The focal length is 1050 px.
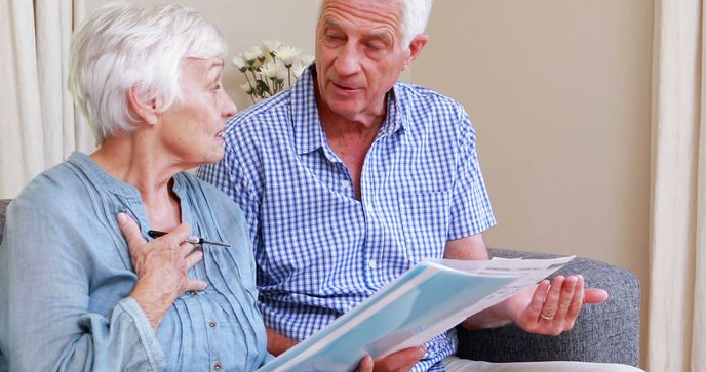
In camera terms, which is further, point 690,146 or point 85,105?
point 690,146

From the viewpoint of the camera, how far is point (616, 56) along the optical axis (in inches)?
128

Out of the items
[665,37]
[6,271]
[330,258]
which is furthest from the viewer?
[665,37]

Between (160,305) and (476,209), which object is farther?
(476,209)

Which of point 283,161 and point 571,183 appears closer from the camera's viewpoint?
point 283,161

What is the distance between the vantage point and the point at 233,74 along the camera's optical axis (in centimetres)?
337

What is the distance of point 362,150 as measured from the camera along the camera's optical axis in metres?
2.06

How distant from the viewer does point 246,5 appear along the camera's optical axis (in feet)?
11.2

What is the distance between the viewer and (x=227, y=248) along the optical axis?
169cm

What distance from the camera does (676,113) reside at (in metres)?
3.01

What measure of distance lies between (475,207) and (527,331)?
0.91 feet

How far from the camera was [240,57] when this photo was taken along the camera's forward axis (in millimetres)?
3327

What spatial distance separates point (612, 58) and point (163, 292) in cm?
215

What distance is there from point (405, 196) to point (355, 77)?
253mm

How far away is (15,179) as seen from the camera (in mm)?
2645

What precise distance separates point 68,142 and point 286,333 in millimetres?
1189

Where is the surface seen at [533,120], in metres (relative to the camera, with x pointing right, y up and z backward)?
(0.59, 0.21, -3.47)

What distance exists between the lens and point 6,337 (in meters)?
1.40

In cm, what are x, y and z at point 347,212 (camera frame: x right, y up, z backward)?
(-1, -5, -196)

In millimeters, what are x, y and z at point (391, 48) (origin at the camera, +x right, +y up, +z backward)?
(74, 264, -2035)

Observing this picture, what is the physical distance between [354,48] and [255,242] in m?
0.41

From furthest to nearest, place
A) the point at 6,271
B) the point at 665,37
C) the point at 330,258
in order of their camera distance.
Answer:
the point at 665,37, the point at 330,258, the point at 6,271

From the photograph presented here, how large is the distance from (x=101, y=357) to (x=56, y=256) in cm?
16
